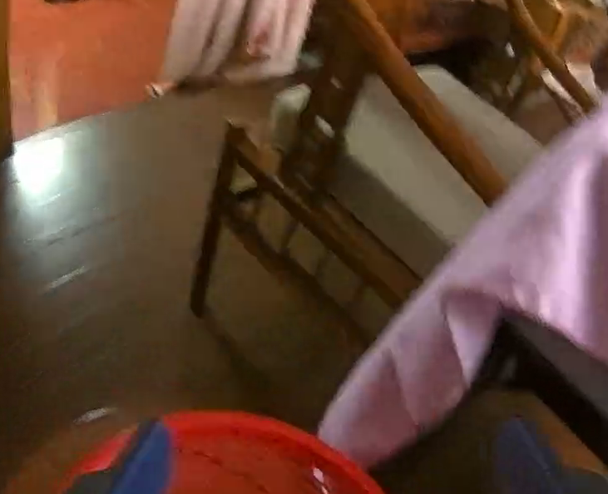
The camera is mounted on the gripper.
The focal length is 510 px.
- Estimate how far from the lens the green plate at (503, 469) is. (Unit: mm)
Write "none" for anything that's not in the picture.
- none
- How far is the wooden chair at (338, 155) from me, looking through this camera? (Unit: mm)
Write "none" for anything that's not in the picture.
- 640 millimeters.
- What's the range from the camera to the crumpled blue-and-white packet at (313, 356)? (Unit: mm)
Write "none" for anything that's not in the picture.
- none
